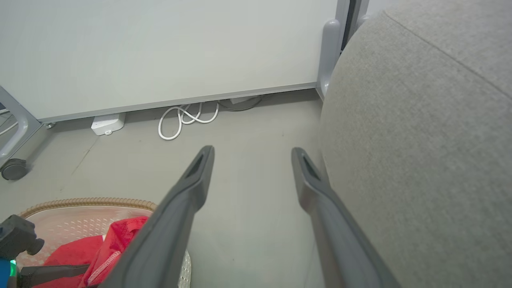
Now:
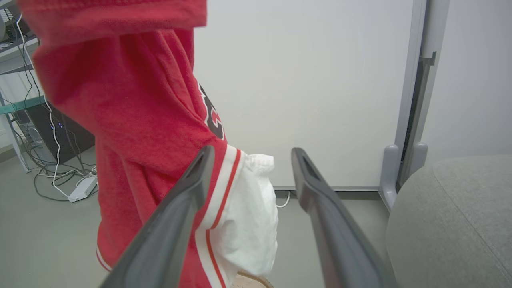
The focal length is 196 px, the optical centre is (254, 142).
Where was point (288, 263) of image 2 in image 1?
[212, 180]
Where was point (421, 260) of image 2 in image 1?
[359, 142]
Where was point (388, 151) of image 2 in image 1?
[327, 29]
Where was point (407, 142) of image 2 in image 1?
[351, 17]
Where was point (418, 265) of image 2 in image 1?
[355, 151]
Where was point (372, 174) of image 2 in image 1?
[308, 67]
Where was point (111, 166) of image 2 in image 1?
out of view
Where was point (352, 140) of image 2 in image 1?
[282, 15]
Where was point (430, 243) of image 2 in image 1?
[375, 112]
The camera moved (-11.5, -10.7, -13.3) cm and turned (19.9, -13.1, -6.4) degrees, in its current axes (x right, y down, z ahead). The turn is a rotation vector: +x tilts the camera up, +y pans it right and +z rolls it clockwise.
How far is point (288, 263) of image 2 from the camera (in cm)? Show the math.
In image 1: (212, 180)
Lens distortion: small
With the camera's turn undone = (212, 180) rotated by (-19.9, 13.1, 6.4) degrees = (247, 254)
Disparity in x = 247 - 288 = -41 px
Pixels from centre = 247 - 254 = -7 px
Depth = (focal length * move right - pixels from centre * move ahead) / disparity = (196 * (-11.5) - (-7) * (-13.3)) / (-41) = (-2254 - 93.1) / (-41) = -2347.1 / (-41) = 57.2 cm
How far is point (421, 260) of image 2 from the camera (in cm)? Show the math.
In image 1: (359, 142)
Lens distortion: too large to triangulate
Depth ≈ 28.9 cm
